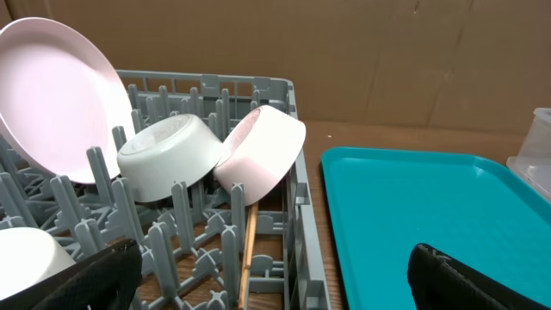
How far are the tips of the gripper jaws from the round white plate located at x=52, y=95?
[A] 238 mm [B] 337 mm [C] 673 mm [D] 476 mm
B
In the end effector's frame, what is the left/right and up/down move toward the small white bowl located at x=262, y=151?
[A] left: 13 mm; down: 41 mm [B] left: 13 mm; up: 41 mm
A
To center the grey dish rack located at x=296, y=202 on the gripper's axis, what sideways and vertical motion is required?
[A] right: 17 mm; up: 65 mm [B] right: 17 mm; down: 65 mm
B
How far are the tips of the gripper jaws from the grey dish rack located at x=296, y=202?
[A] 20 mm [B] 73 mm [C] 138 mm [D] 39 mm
C
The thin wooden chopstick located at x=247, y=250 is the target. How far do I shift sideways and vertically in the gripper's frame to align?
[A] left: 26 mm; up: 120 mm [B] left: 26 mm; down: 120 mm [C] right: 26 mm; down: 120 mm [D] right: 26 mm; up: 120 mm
B
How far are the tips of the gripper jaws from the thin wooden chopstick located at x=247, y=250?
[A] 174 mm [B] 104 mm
A
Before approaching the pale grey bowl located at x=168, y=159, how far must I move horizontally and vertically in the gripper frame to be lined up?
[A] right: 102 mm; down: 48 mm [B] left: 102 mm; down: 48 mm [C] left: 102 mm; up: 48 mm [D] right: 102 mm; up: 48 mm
B
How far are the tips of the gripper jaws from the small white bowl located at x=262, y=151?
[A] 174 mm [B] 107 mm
A
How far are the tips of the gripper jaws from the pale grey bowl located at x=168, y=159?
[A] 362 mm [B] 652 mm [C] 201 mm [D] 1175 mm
C
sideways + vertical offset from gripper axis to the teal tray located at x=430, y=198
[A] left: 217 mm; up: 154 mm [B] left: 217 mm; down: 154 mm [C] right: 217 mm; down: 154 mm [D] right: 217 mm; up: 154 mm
C
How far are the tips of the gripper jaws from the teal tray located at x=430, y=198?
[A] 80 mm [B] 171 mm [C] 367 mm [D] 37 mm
C
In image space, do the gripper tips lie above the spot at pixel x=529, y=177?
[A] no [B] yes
A
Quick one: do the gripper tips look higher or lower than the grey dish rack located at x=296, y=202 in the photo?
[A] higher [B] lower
B
